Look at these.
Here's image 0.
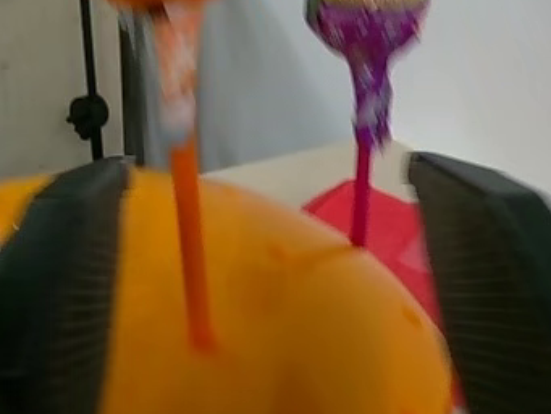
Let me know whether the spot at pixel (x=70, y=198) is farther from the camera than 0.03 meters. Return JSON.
{"value": true}
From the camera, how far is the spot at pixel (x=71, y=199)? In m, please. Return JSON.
{"value_m": 0.083}
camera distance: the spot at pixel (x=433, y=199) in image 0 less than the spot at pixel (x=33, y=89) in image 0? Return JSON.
{"value": true}
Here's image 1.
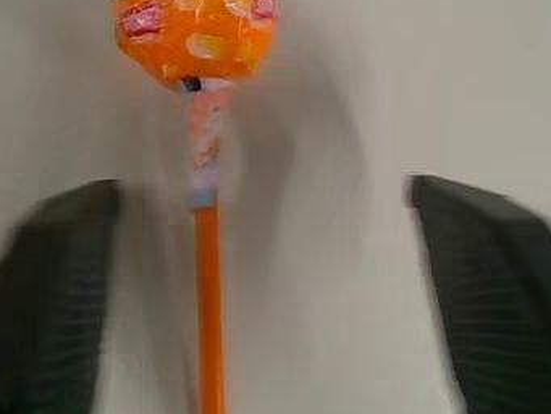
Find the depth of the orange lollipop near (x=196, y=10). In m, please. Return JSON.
{"value_m": 0.092}
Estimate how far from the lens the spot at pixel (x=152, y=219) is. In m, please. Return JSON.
{"value_m": 0.104}
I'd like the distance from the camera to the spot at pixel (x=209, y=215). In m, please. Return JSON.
{"value_m": 0.100}
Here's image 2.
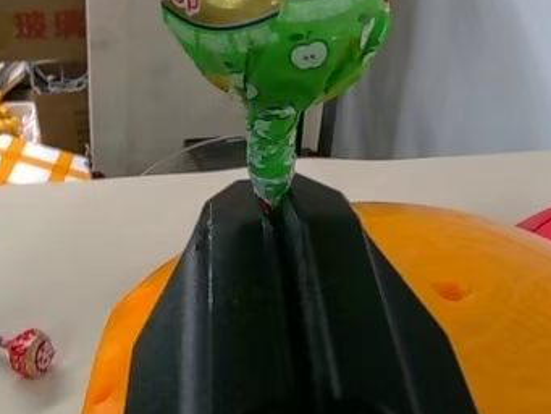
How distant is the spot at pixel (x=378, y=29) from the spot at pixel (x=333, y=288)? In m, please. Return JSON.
{"value_m": 0.037}
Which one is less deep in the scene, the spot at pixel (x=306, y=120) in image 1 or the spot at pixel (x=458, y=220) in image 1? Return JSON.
{"value": "spot at pixel (x=458, y=220) in image 1"}
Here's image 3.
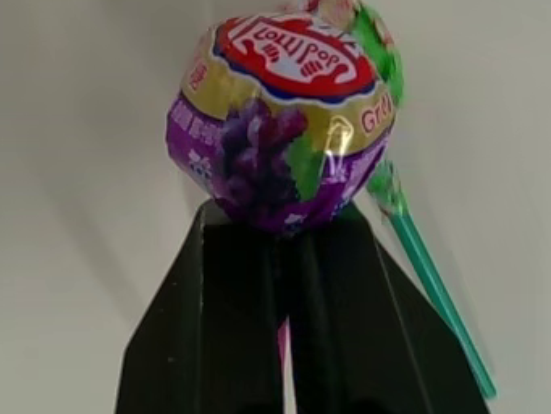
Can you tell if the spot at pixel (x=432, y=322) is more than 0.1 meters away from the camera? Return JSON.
{"value": false}
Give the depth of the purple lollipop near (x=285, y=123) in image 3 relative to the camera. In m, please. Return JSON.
{"value_m": 0.074}
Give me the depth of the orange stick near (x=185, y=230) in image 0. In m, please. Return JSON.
{"value_m": 0.124}
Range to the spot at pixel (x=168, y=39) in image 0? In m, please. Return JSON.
{"value_m": 0.108}
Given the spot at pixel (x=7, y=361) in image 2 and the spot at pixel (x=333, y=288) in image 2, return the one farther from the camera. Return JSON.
{"value": "spot at pixel (x=7, y=361) in image 2"}
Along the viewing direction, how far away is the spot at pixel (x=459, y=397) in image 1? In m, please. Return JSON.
{"value_m": 0.088}
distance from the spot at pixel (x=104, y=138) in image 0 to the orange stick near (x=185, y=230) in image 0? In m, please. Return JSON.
{"value_m": 0.948}
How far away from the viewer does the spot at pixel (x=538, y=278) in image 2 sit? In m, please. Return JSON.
{"value_m": 0.126}
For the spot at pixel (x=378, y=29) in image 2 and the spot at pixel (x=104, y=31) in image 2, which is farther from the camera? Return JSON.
{"value": "spot at pixel (x=104, y=31) in image 2"}
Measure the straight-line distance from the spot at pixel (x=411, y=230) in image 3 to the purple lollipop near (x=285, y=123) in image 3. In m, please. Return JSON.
{"value_m": 0.067}
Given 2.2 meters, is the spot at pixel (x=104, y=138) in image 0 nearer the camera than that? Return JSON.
{"value": true}
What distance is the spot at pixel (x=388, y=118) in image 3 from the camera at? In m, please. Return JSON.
{"value_m": 0.083}
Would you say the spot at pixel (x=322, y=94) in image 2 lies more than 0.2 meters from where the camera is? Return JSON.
{"value": false}
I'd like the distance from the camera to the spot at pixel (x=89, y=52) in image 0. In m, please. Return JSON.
{"value_m": 0.953}
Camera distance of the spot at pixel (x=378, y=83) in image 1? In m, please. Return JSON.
{"value_m": 0.120}
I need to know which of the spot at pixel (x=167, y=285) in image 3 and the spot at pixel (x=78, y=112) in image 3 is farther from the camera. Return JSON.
{"value": "spot at pixel (x=78, y=112) in image 3"}
